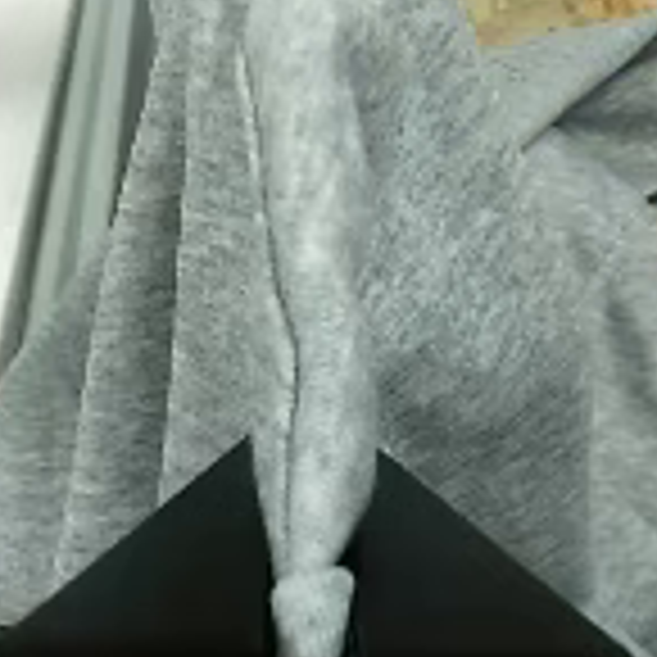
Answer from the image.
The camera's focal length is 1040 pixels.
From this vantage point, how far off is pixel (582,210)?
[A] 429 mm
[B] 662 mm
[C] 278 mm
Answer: A
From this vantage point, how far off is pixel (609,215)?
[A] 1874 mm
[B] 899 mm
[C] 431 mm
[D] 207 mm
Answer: C
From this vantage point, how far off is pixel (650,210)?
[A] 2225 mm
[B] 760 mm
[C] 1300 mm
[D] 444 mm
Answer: D
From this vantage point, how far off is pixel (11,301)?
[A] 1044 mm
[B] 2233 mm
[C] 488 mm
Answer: C
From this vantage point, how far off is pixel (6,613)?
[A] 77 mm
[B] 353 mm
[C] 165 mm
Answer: B
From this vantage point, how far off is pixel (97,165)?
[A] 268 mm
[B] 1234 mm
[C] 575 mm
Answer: C
